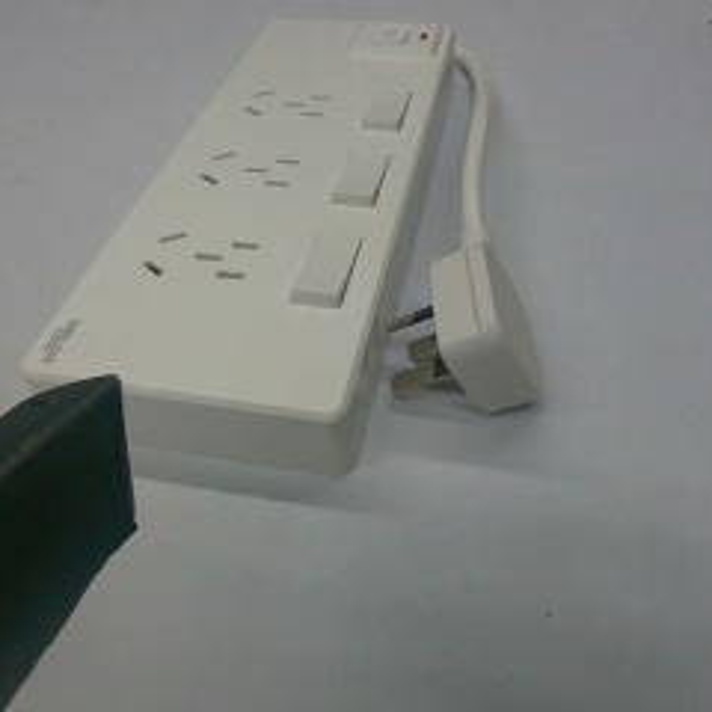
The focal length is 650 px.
Prompt: Please determine how far apart the white power strip at x=226, y=307 and the switch at x=318, y=289 are.
Response: 25 mm

Prompt: how wide the switch at x=318, y=289 is?
Response: 14 mm

Prompt: What's the distance from my viewpoint to the switch at x=318, y=289?
Response: 173 mm

